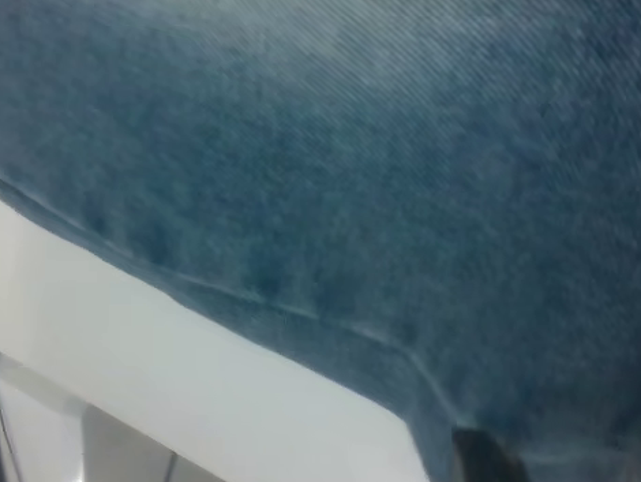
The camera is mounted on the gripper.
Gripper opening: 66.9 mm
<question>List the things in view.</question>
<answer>denim garment, white surface, dark object at the bottom edge, grey and white background shapes</answer>
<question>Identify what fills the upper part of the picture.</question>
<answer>It is a piece of blue denim fabric with a stitched edge.</answer>
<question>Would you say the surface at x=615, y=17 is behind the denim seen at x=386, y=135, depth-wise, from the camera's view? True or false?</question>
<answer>False.</answer>
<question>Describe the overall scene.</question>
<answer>A blue denim garment fills most of the view, with a stitched seam running along its lower edge. It lies on or above a smooth white surface, and a small dark object pokes in at the bottom edge. Pale grey and white shapes are visible in the lower left corner.</answer>
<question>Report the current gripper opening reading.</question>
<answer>The gripper opening reads 66.9 mm.</answer>
